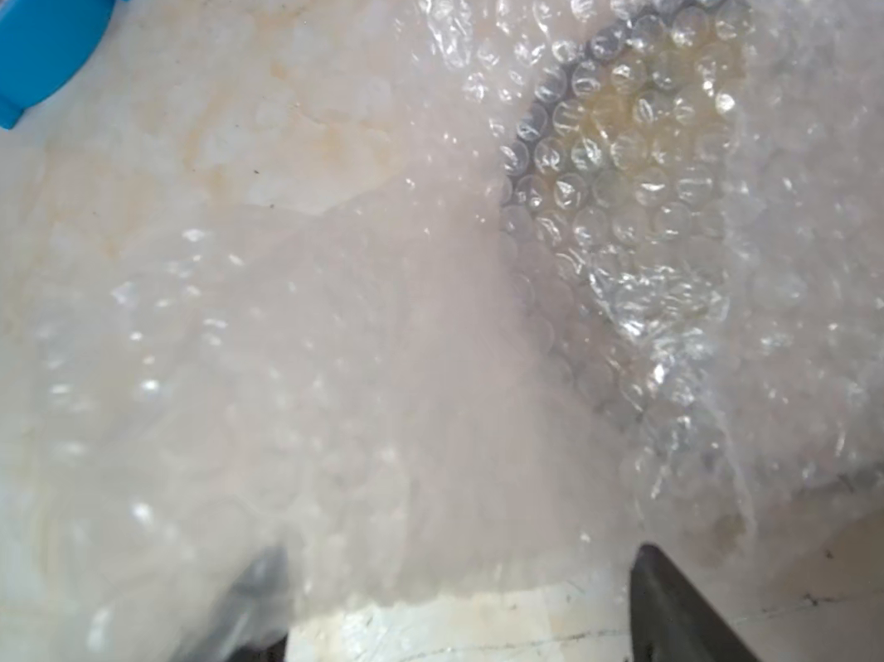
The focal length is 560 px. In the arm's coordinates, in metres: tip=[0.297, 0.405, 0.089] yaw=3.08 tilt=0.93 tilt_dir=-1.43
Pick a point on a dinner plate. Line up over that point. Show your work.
Dinner plate: pixel (624, 123)
Spot straight below the gripper: (520, 571)
Error right in the picture ~ 0.044 m
Error up in the picture ~ 0.132 m
Picture right, in the arm's axes = (cos(yaw), sin(yaw)) = (cos(3.08), sin(3.08)) = (-0.998, 0.062)
Picture up, in the arm's axes = (-sin(yaw), cos(yaw)) = (-0.062, -0.998)
Move = error right * picture right + error up * picture up = 0.044 * (-0.998, 0.062) + 0.132 * (-0.062, -0.998) = (-0.052, -0.129) m
New position = tip + move = (0.297, 0.405) + (-0.052, -0.129) = (0.245, 0.276) m
Length of the move = sqrt((-0.052)**2 + (-0.129)**2) = 0.139 m
Already lined up (within 0.02 m)? 0.139 >= 0.02, so no
